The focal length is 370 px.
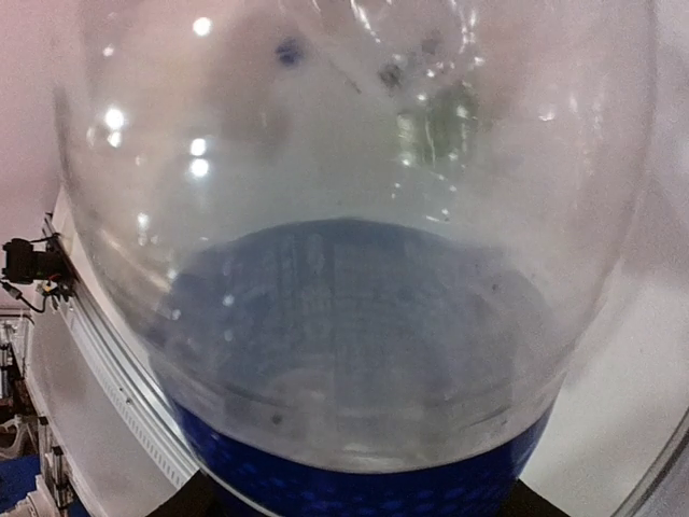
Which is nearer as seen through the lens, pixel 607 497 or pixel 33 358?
pixel 607 497

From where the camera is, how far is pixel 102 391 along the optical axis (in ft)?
1.727

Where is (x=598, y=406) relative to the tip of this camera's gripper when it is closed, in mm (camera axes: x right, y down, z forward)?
(190, 61, 125)

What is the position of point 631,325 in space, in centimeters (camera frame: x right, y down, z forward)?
(21.2, 5.1, 21.3)

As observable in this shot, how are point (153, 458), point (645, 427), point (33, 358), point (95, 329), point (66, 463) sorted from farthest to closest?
point (33, 358)
point (66, 463)
point (95, 329)
point (153, 458)
point (645, 427)

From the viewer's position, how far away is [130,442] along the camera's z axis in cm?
47.9

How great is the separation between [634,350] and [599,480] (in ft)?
0.360

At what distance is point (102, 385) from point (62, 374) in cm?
24.0

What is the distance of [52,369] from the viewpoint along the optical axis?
670 millimetres

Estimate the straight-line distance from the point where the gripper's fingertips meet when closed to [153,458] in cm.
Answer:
52.3

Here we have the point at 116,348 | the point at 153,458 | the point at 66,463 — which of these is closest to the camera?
the point at 153,458

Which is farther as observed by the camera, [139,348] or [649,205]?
[139,348]

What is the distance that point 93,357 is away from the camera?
1.785 ft

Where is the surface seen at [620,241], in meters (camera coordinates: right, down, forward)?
(0.208, -0.012, 0.225)

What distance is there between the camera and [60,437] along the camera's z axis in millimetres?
655

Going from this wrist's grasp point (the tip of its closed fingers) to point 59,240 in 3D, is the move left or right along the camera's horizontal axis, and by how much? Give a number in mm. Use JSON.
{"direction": "left", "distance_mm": 659}

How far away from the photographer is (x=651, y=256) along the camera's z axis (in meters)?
0.210

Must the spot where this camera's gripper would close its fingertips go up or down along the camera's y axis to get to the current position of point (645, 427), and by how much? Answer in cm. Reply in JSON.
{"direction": "down", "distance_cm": 7.8}

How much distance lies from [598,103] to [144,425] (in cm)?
67.9

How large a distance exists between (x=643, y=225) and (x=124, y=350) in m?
0.657

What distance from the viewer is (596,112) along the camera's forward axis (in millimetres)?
242

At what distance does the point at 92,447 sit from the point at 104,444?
0.082 metres

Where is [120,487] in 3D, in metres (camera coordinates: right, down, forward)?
(-0.423, 0.430, 0.503)

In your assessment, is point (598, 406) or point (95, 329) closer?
point (598, 406)

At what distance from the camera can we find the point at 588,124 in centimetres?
24.5

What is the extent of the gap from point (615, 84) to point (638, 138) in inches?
2.14

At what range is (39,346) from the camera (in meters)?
0.728
